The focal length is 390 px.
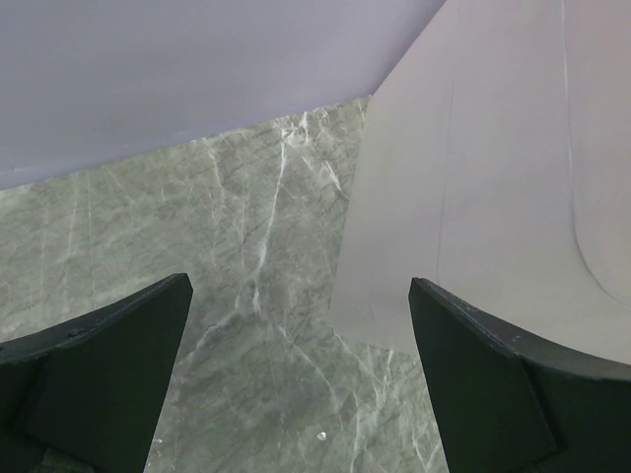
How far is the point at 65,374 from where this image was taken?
0.076m

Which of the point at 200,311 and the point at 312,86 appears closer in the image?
the point at 200,311

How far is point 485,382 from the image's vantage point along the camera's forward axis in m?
0.084

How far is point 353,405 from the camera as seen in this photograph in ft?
1.059

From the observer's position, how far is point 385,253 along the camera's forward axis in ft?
0.886

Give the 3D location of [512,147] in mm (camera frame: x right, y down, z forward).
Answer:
(91, -42, 175)

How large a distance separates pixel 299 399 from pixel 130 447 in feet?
0.729

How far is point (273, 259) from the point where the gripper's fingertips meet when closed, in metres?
0.188

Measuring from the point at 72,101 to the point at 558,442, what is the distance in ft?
0.960

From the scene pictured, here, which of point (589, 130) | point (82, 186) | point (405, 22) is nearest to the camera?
point (589, 130)

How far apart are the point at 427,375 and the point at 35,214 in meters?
0.296

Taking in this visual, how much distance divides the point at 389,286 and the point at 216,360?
0.482 ft

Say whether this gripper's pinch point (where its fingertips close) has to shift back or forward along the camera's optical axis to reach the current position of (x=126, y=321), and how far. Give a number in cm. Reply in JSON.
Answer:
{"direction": "back", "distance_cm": 4.9}

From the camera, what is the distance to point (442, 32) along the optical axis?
0.293 metres

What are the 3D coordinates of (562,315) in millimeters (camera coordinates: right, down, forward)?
(95, 29, 146)

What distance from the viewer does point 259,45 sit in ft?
0.913

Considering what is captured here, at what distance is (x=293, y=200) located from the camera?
357 mm

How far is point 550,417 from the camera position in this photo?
6.1cm

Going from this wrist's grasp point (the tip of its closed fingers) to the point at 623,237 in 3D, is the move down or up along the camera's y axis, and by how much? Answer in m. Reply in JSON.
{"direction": "up", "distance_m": 0.018}

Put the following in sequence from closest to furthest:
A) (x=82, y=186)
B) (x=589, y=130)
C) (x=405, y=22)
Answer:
1. (x=589, y=130)
2. (x=82, y=186)
3. (x=405, y=22)

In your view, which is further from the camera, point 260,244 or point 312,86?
point 312,86

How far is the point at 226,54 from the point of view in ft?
0.887

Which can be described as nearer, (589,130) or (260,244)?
(589,130)

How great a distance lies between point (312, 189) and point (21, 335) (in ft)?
0.824

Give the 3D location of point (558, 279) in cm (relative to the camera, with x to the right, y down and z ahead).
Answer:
(9.0, 1.5, 14.1)

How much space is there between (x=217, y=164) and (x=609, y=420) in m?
0.329

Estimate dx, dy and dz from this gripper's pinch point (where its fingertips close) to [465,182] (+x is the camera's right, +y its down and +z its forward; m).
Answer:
(0.085, -0.047, 0.052)
